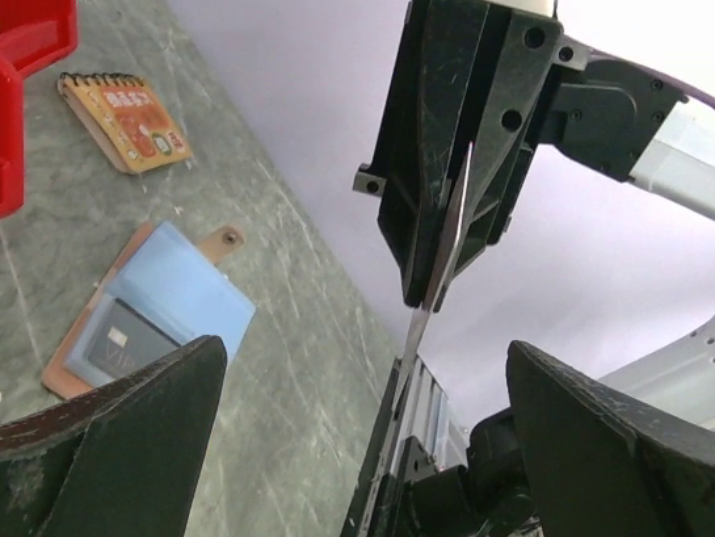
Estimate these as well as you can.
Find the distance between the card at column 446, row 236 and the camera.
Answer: About 18.3 cm
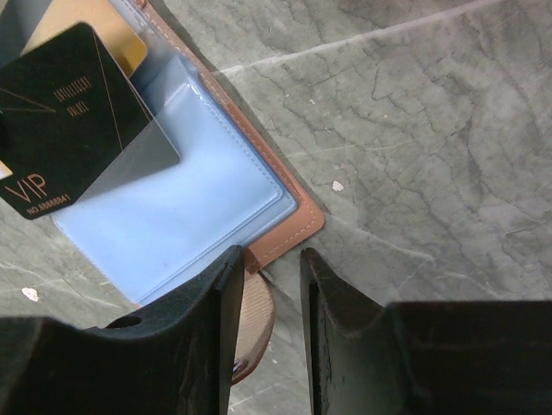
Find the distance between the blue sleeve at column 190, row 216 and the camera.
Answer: About 14.9 cm
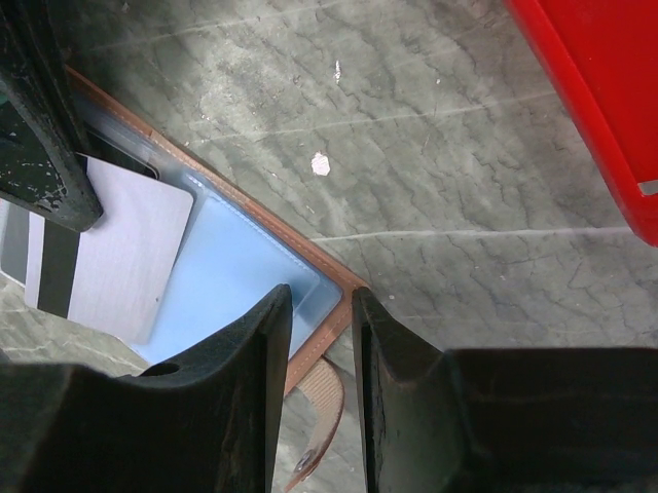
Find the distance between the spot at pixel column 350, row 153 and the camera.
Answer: About 13.5 cm
